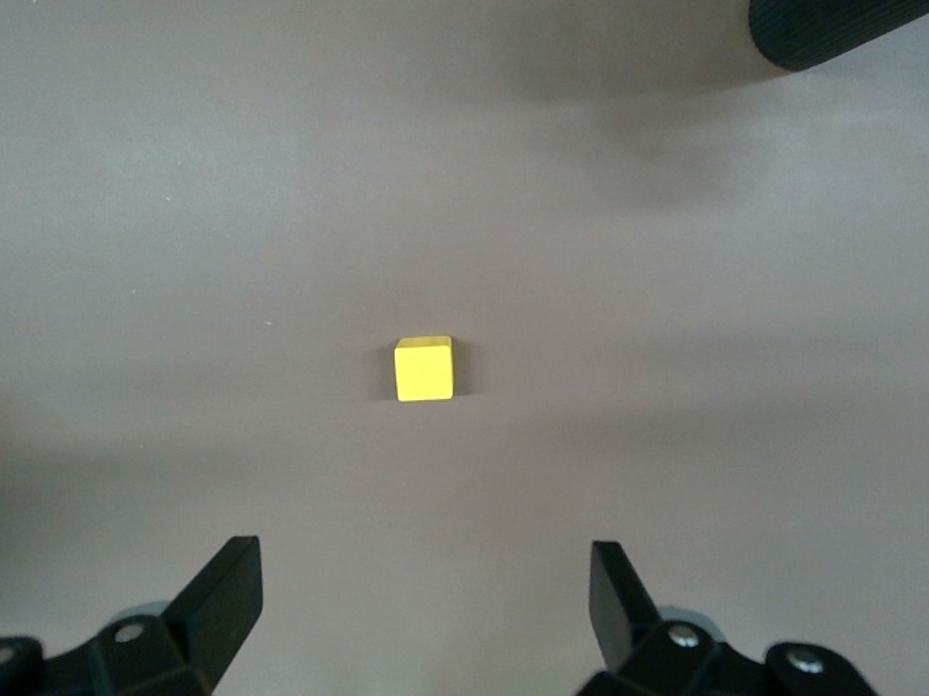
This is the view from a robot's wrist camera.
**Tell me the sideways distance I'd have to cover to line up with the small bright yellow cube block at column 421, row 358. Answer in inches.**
Looks like 1.1 inches to the left.

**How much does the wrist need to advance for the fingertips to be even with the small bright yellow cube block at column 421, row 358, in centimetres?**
34.0 centimetres along the approach axis.

